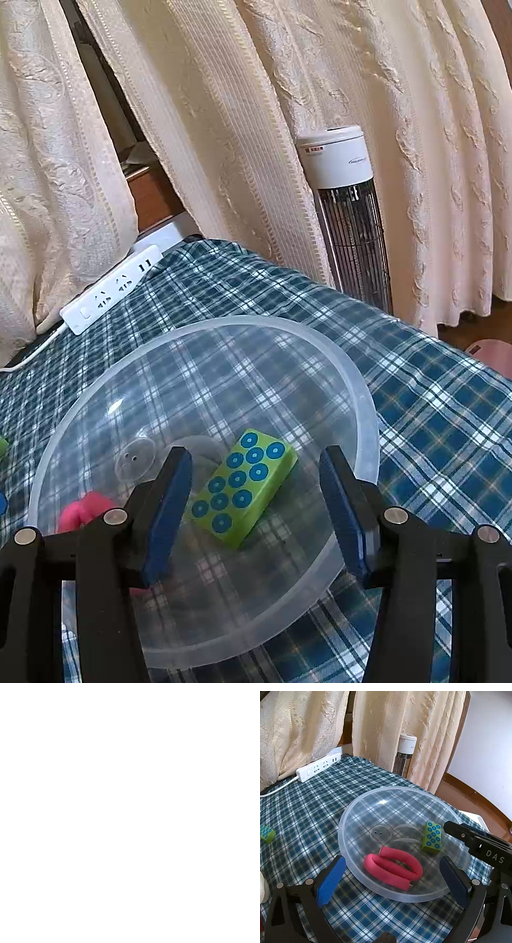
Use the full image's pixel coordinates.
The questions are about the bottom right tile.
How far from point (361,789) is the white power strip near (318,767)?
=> 200 mm
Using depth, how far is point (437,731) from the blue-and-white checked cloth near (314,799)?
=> 1074 mm
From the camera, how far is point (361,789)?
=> 293 mm
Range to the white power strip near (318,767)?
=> 334 mm
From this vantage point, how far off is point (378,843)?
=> 195 mm
